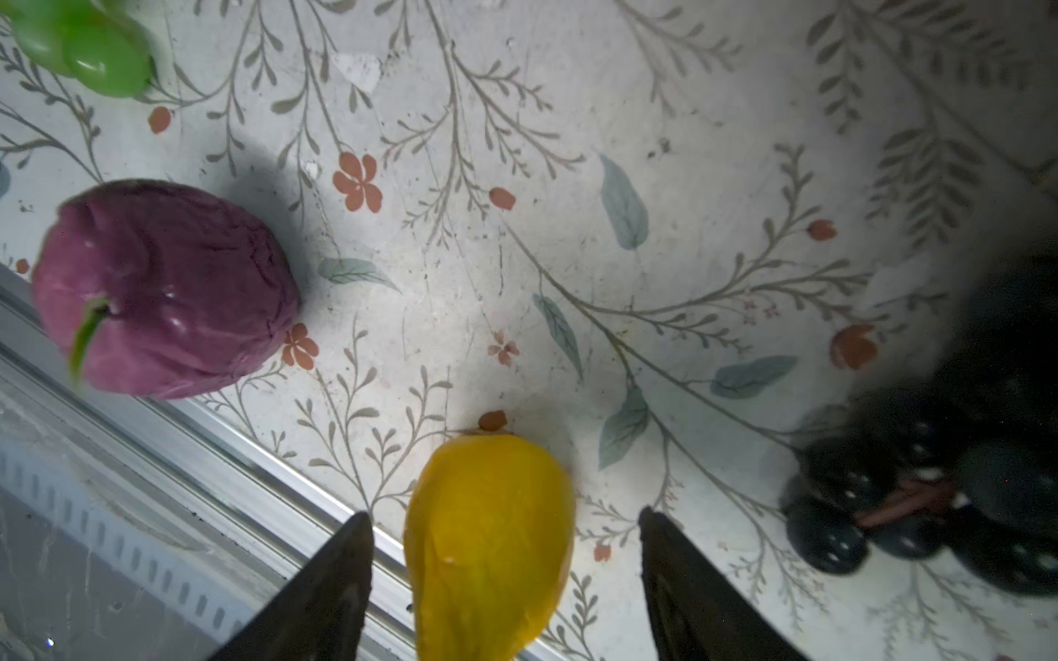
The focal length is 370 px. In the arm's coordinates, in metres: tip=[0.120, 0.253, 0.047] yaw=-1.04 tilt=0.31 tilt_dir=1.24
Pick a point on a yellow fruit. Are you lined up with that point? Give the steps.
Yellow fruit: at (491, 538)
Going straight down, the gripper lands at: (514, 535)
Offset right in the image ≈ -0.004 m
Offset up in the image ≈ 0.003 m
Image right, in the arm's axes = (cos(yaw), sin(yaw)) = (cos(-1.04), sin(-1.04)) = (0.506, -0.862)
Image up, in the arm's axes = (-sin(yaw), cos(yaw)) = (0.862, 0.506)
Move = offset right × image right + offset up × image up = -0.004 × (0.506, -0.862) + 0.003 × (0.862, 0.506) = (0.001, 0.005) m
Target = tip + move = (0.120, 0.253) + (0.001, 0.005) = (0.121, 0.258) m
Distance to move = √(0.001² + 0.005²) = 0.005 m
Lined up (within 0.02 m)? 0.005 < 0.02, so yes
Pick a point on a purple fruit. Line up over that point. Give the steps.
Purple fruit: at (166, 287)
Going straight down, the gripper lands at: (514, 535)
Offset right in the image ≈ -0.088 m
Offset up in the image ≈ 0.057 m
Image right, in the arm's axes = (cos(yaw), sin(yaw)) = (cos(-1.04), sin(-1.04)) = (0.506, -0.862)
Image up, in the arm's axes = (-sin(yaw), cos(yaw)) = (0.862, 0.506)
Move = offset right × image right + offset up × image up = -0.088 × (0.506, -0.862) + 0.057 × (0.862, 0.506) = (0.005, 0.105) m
Target = tip + move = (0.120, 0.253) + (0.005, 0.105) = (0.125, 0.358) m
Distance to move = √(0.005² + 0.105²) = 0.105 m
Lined up before the move (within 0.02 m)? 0.105 ≥ 0.02, so no
